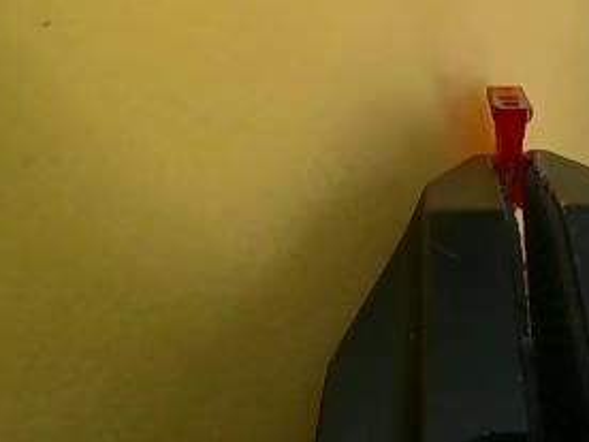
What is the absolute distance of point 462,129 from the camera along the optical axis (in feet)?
0.354

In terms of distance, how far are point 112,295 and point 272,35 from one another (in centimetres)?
3.0

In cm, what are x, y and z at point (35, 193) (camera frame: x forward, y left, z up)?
(6.5, 1.9, 0.2)

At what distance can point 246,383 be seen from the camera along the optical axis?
3.00 inches

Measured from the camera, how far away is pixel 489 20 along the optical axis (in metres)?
0.118

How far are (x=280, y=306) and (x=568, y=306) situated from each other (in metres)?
0.026

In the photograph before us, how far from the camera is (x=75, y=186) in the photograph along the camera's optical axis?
67 mm

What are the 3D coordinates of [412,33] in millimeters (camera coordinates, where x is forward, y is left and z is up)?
(102, -14, 23)

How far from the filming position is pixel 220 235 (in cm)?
7.6

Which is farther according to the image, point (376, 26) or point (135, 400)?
point (376, 26)

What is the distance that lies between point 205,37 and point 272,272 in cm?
2.2

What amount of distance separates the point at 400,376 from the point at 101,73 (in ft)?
0.111

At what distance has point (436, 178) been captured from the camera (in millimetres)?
92

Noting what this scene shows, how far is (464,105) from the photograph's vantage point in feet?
0.357

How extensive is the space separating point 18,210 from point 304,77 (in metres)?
0.033

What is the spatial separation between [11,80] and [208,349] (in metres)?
0.027

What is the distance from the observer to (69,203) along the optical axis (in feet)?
0.219

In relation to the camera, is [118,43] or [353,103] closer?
[118,43]

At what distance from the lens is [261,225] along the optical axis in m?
0.079

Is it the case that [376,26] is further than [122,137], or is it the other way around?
[376,26]

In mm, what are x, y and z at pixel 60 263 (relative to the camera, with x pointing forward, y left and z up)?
(66, 17, -3)
